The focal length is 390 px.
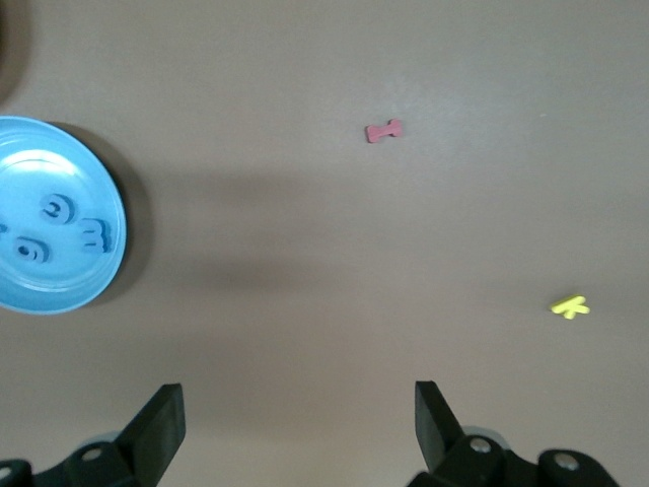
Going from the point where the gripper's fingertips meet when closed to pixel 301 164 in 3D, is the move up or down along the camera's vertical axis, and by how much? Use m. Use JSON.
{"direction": "up", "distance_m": 0.138}

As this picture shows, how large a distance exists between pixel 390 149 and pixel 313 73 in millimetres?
101

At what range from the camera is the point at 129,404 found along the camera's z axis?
1.489 feet

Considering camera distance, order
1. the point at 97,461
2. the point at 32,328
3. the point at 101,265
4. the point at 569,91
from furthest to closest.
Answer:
the point at 32,328 > the point at 101,265 > the point at 569,91 > the point at 97,461

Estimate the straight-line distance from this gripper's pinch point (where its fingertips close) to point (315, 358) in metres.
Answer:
0.280

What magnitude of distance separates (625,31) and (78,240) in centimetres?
55.4

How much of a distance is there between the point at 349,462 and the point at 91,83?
0.494 meters

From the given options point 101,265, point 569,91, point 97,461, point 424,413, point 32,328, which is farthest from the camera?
point 32,328

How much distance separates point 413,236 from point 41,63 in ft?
1.280

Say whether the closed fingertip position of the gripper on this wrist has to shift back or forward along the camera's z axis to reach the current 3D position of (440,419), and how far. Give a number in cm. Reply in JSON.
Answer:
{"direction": "back", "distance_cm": 4.5}

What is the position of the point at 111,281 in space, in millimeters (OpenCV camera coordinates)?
(-219, 37, 395)

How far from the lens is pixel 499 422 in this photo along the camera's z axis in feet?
1.490

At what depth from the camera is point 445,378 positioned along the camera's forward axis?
440 mm

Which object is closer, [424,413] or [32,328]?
[424,413]

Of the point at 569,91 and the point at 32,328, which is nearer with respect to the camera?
the point at 569,91

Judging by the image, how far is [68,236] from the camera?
1.293 feet

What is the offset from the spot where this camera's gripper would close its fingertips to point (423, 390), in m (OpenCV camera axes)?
(0.045, -0.008, -0.025)

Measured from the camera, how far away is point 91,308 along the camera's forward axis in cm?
42.4

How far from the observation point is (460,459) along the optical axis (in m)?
0.099

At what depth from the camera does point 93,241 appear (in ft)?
1.288

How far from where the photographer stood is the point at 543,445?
1.516ft

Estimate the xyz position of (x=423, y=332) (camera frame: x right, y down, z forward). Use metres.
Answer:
(0.105, 0.095, 0.426)

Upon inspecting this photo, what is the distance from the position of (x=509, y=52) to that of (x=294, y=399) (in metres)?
0.419

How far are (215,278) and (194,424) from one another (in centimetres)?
18.7

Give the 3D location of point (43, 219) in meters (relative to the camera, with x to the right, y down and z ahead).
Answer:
(-0.285, -0.026, 0.390)

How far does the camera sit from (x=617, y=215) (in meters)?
0.391
